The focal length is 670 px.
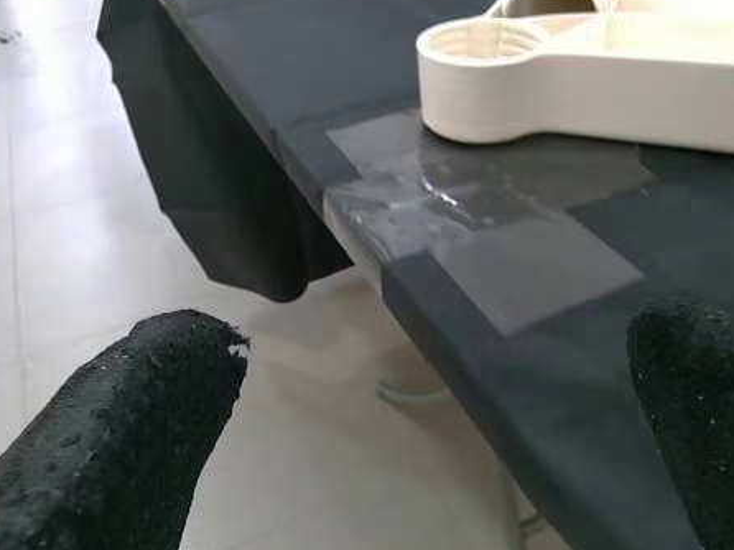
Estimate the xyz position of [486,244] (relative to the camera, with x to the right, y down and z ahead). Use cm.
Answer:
(4.2, -1.1, 24.0)

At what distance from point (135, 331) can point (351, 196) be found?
191 millimetres

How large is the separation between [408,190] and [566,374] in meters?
0.112

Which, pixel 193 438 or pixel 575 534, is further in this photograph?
pixel 575 534

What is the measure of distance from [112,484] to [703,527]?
0.072 metres

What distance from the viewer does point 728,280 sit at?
212 millimetres

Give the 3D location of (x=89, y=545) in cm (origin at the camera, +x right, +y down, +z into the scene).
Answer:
(-2.6, 2.5, 6.2)

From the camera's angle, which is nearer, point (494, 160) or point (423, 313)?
point (423, 313)

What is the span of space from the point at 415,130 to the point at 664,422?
0.236m

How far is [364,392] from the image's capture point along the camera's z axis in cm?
107.4

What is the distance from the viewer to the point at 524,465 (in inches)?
6.81

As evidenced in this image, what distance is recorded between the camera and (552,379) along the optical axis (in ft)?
0.620

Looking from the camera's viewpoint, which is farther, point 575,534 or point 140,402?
point 575,534

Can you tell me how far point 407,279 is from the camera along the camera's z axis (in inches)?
8.99

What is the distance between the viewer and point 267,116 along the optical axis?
33.6cm

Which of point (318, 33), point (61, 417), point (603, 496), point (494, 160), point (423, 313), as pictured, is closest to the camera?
point (61, 417)

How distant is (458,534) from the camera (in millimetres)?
876

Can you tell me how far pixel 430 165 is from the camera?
287 mm

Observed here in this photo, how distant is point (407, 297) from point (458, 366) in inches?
1.36

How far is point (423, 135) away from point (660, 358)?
227 mm

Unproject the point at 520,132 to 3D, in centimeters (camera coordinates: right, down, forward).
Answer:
(6.5, -6.1, 28.6)

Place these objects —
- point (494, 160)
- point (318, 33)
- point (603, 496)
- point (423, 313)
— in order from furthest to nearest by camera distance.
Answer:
point (318, 33) → point (494, 160) → point (423, 313) → point (603, 496)

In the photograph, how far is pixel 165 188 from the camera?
0.833 m
